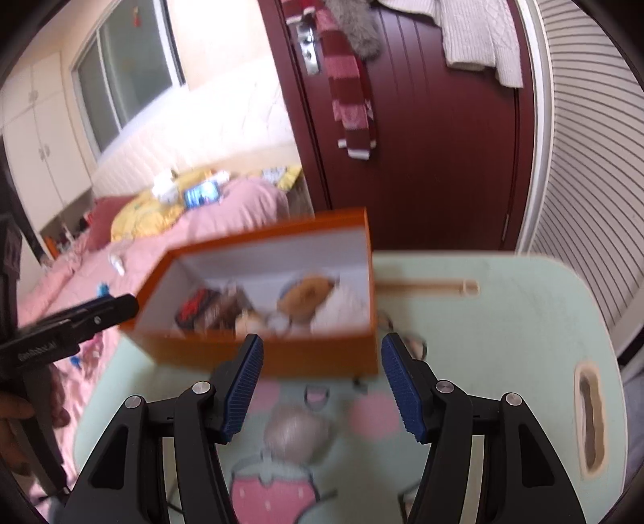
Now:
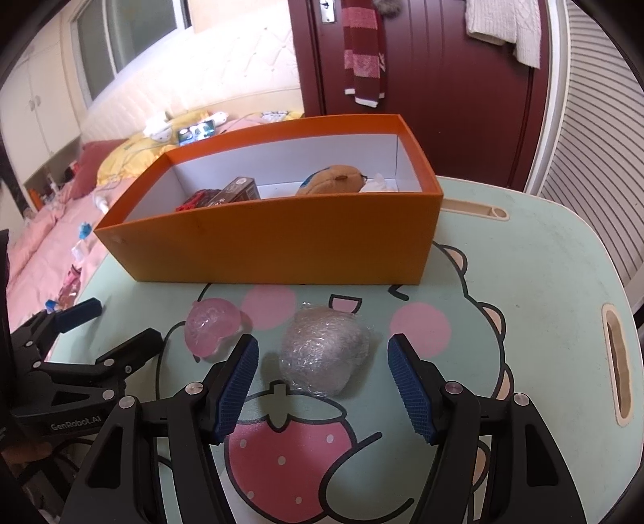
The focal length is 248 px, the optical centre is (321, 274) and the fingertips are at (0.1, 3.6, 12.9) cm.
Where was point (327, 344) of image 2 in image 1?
[298, 431]
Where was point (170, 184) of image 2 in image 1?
[176, 274]
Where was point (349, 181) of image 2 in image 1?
[316, 296]
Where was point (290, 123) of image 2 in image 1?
[270, 224]
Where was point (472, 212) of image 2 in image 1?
[440, 294]
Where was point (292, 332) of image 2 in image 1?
[273, 421]
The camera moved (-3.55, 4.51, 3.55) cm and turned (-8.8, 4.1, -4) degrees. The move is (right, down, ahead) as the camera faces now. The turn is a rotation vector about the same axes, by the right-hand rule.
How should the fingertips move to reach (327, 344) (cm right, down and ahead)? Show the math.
In image 1: (298, 431)
Lens distortion: too large to triangulate
Estimated depth ≈ 10.1 cm
Right of the camera = (x − centre x) × depth ÷ focal length = (327 − 321) × 10.1 ÷ 248 = 0.2 cm
Down from the camera = (y − centre y) × depth ÷ focal length = (344 − 274) × 10.1 ÷ 248 = 2.9 cm
Offset = (right, down, depth) − fingertips = (0.2, 2.9, 10.1) − (0.1, 3.6, 12.9) = (0.1, -0.7, -2.8) cm
Between the fingers? maybe
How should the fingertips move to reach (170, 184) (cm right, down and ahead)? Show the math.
In image 1: (176, 274)
Lens distortion: too large to triangulate
Estimated depth ≈ 22.2 cm
Right of the camera ≈ -16.6 cm
Down from the camera ≈ -9.8 cm
Offset = (right, down, depth) − fingertips = (-16.6, -9.8, 22.2) − (0.1, 3.6, 12.9) = (-16.7, -13.4, 9.3) cm
Between the fingers? no
